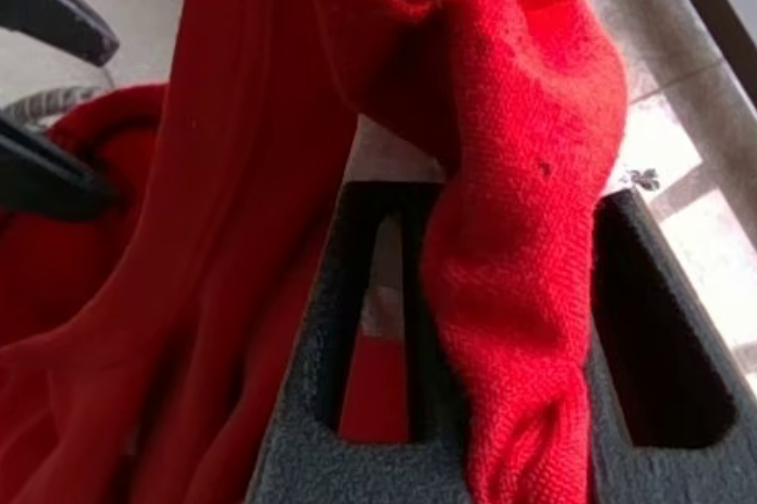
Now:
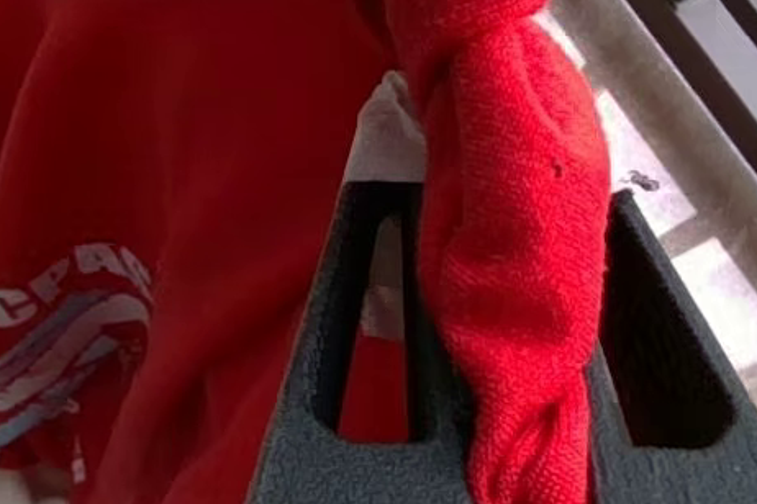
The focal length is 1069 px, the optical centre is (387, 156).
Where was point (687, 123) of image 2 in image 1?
out of view
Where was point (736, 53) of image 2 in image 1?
out of view
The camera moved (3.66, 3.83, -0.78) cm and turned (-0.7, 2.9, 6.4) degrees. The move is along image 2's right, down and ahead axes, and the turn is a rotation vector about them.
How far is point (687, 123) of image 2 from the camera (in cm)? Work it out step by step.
In image 1: out of view, so can't triangulate
Estimated depth: about 66.9 cm
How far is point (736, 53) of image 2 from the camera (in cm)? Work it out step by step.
In image 1: out of view, so can't triangulate
Estimated depth: about 62.3 cm
